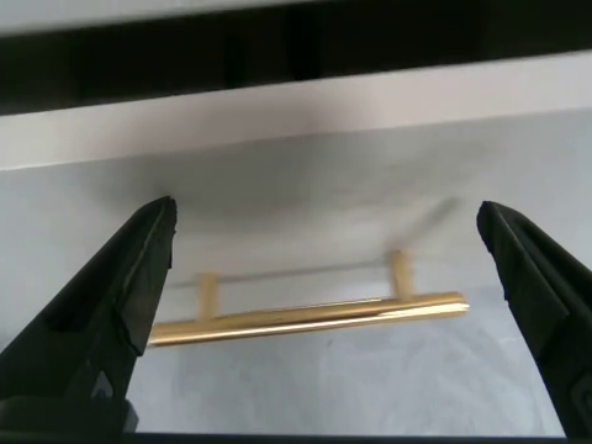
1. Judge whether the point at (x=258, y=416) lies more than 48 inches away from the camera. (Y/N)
N
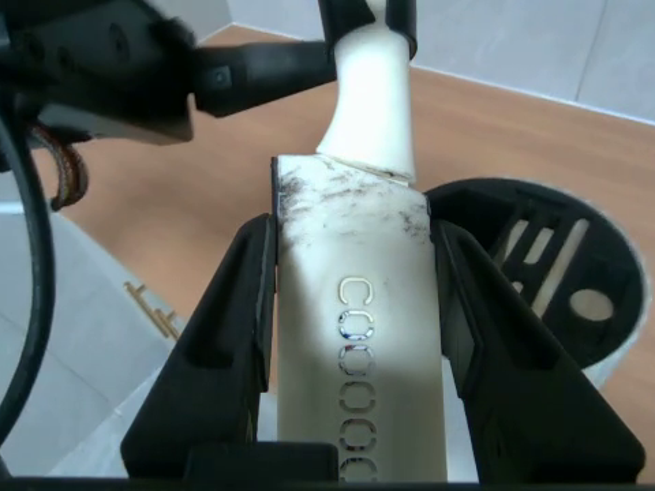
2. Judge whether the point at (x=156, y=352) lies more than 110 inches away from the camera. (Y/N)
N
